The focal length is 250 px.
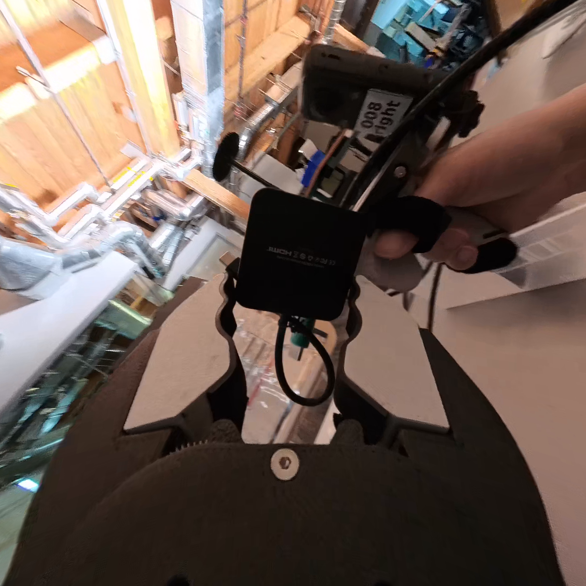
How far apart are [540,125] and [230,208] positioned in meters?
3.356

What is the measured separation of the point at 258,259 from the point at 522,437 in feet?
1.032

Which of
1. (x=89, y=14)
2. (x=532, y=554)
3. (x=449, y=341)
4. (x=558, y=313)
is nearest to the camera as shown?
(x=532, y=554)

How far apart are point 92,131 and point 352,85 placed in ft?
11.573

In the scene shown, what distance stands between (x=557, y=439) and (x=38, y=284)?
10.423 ft

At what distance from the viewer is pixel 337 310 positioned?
13.3cm

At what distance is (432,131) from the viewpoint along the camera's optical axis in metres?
0.144

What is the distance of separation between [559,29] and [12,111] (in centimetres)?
291.1

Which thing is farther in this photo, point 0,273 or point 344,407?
point 0,273

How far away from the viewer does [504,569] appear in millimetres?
38

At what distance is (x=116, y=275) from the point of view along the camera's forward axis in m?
2.573

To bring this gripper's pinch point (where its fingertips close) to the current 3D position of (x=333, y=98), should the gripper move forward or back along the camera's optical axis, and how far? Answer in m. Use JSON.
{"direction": "forward", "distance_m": 0.031}

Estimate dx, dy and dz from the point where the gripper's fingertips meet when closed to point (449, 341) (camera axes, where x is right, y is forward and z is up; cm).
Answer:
(25.4, 25.5, -8.8)

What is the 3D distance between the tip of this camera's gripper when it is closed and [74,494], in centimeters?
11.5

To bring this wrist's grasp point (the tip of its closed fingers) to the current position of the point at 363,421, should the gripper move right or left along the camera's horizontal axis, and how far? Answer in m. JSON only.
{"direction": "right", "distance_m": 0.020}

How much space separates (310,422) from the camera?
0.734m

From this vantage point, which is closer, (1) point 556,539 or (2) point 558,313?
(1) point 556,539

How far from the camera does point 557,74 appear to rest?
0.614 metres

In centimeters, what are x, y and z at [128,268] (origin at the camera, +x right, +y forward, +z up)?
(-175.8, 262.5, 25.9)

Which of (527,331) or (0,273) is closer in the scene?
(527,331)

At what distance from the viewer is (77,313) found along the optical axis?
2.390 metres

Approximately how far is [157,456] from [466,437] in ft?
0.233

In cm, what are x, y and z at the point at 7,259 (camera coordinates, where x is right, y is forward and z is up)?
(-217.3, 187.1, 25.7)

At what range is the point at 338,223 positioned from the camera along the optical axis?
4.82 inches

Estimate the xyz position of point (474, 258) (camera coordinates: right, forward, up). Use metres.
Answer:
(0.123, 0.167, 0.023)

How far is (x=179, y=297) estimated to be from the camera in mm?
618

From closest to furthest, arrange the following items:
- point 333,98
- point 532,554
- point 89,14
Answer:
point 532,554, point 333,98, point 89,14
